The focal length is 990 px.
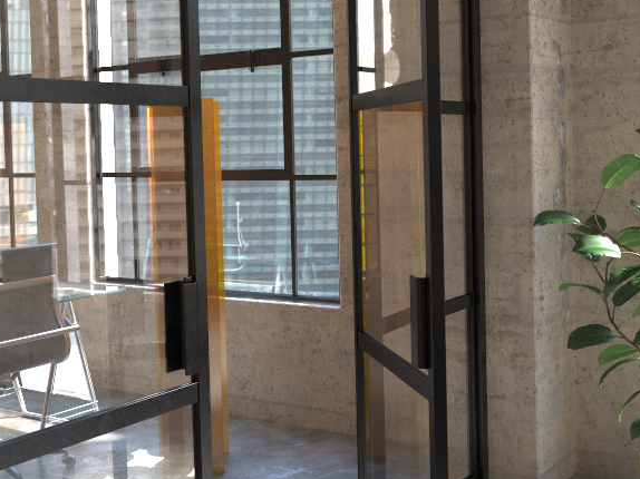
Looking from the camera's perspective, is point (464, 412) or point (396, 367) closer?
point (396, 367)

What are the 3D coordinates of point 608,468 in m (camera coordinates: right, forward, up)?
(1.20, 4.23, -0.95)

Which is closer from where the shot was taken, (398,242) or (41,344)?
(41,344)

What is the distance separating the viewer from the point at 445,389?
2.46 m

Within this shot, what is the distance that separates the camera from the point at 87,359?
2.23 meters

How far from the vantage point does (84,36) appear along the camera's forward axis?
7.16 ft

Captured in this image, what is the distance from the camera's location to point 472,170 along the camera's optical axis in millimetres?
3902

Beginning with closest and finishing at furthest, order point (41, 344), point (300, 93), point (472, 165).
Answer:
1. point (41, 344)
2. point (472, 165)
3. point (300, 93)

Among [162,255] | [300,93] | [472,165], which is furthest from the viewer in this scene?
[300,93]

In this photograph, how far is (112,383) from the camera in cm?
230

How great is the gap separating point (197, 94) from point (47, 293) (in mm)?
675

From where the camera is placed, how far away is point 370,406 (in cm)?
312

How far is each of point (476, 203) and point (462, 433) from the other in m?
0.90

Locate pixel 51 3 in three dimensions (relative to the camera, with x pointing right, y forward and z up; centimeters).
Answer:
(-58, 210, 51)

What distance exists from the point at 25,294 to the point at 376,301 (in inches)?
47.9

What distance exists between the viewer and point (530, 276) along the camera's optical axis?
12.7ft

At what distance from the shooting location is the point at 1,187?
2010mm

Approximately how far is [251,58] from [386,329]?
257 cm

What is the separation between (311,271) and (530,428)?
152 cm

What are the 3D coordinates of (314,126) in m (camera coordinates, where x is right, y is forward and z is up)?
(-0.03, 4.96, 0.57)

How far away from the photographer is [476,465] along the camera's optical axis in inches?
158

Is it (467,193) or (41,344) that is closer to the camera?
(41,344)

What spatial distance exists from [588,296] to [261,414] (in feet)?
6.16
